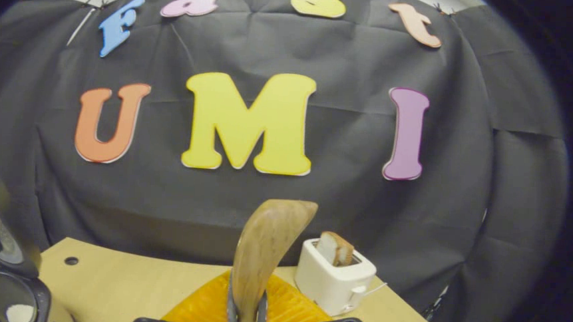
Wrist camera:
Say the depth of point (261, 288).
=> Its depth is about 8.9 cm.
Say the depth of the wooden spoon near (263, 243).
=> Its depth is about 9.0 cm.
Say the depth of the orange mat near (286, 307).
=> Its depth is about 8.4 cm.
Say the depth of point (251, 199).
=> Its depth is about 57.1 cm.
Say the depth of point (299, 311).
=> Its depth is about 8.2 cm.
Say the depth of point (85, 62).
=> Its depth is about 52.4 cm.
